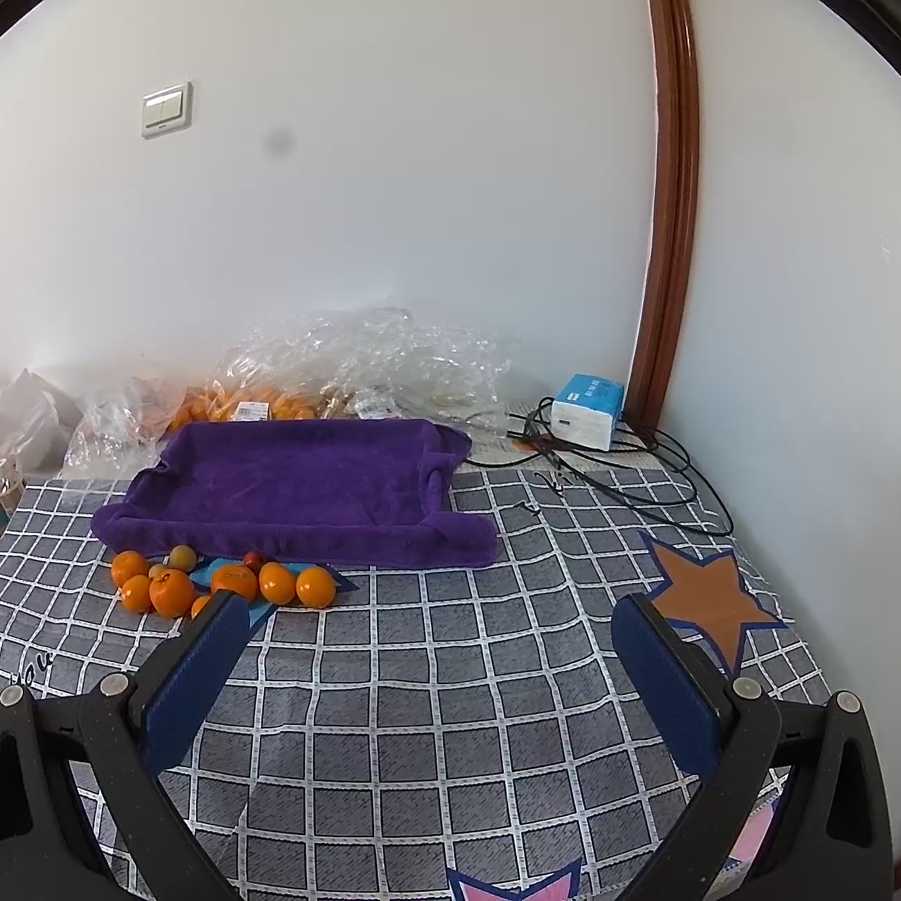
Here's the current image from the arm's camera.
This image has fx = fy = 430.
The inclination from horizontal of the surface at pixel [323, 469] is 0°.
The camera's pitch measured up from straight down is 59°.
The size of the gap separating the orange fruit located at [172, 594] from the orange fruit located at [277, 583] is 57 millimeters.
